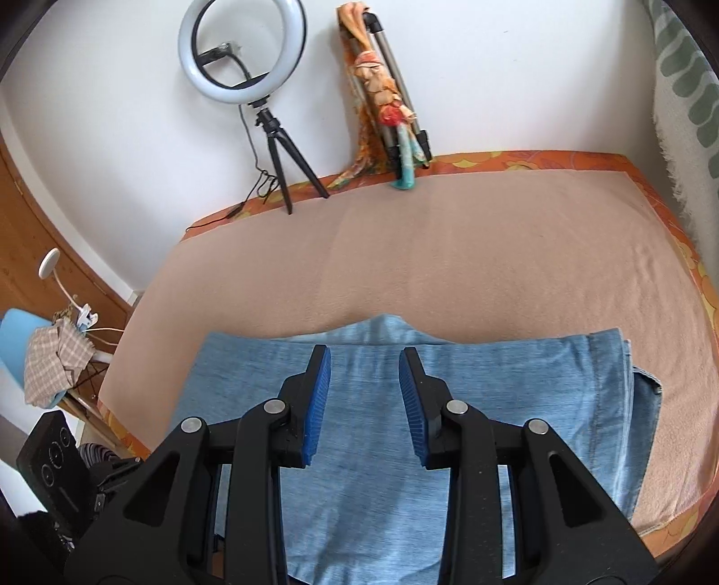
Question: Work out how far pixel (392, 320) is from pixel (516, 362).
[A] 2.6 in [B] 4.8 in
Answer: B

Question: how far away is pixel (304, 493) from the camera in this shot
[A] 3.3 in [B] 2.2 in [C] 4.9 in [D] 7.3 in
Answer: D

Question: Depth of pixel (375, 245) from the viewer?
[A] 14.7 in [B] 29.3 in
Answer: A

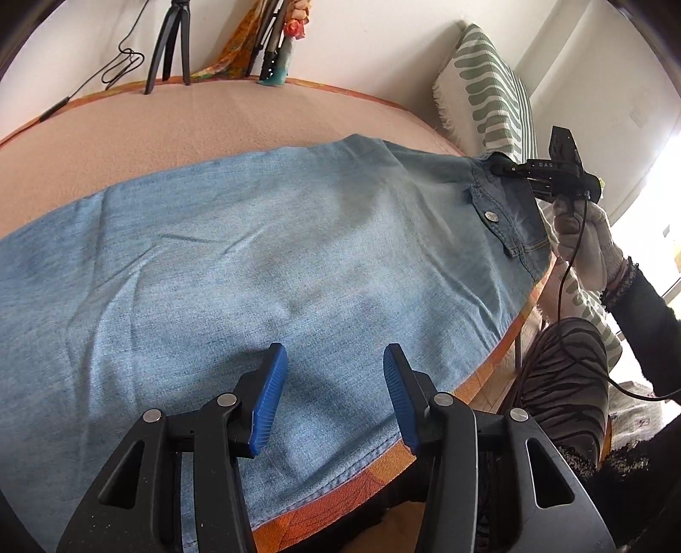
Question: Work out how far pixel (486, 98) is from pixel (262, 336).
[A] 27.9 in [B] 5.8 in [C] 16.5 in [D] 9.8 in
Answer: A

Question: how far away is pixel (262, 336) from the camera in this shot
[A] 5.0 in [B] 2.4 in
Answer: A

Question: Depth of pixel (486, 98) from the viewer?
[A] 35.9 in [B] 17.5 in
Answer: B

